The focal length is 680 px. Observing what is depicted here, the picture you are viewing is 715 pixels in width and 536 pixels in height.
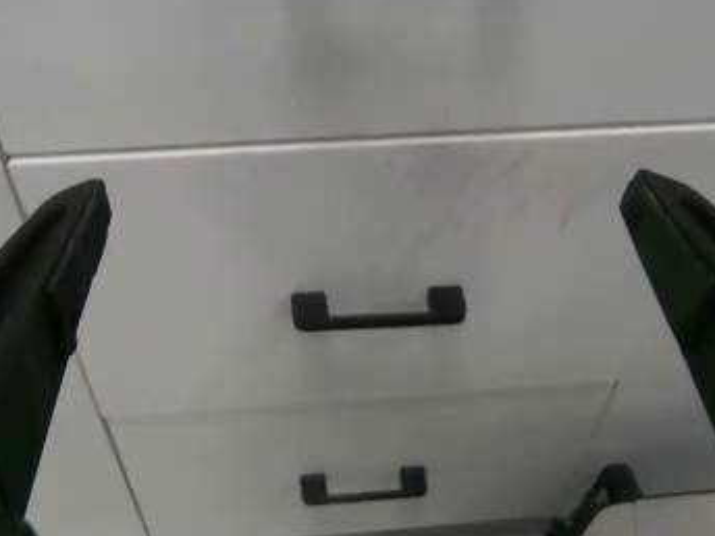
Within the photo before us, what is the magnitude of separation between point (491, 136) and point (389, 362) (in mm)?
175

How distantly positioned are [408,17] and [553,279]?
0.632 ft

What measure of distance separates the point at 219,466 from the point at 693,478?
1.320ft

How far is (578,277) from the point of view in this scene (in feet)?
1.361

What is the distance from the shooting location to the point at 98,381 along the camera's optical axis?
430 mm

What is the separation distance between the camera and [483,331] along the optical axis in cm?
43.8

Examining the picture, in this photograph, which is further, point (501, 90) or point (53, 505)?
point (53, 505)

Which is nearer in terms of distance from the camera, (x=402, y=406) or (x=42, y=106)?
(x=42, y=106)

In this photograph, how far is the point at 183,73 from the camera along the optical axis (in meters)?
0.295

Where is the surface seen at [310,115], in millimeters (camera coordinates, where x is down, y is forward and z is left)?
(-72, 317, 23)

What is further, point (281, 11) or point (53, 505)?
point (53, 505)

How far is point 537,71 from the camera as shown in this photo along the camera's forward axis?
317 millimetres

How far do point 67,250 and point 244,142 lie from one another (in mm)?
223

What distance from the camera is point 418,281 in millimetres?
400

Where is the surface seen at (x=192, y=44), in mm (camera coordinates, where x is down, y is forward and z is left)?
(-97, 286, 72)

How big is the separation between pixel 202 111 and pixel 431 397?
269mm

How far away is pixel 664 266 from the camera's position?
4.67 inches

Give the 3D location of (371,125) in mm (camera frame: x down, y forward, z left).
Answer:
(-69, 325, -6)

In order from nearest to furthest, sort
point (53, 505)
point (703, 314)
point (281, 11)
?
point (703, 314), point (281, 11), point (53, 505)

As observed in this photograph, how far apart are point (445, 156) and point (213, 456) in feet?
0.970

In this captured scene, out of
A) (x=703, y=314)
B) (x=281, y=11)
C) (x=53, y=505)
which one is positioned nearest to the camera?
(x=703, y=314)

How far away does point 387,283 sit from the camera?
0.399 metres

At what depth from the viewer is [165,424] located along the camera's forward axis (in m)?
0.470
